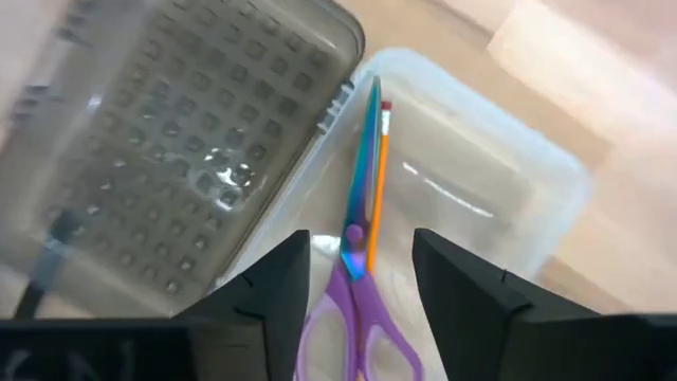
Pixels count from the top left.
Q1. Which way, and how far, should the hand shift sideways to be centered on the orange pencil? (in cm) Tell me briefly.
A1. Around 2.0 cm to the right.

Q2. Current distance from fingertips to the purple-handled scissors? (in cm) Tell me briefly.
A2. 10.6 cm in a straight line.

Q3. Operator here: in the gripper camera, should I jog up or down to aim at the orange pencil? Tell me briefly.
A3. Up from the camera's view.

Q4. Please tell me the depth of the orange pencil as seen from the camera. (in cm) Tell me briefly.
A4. Maybe 21.1 cm.

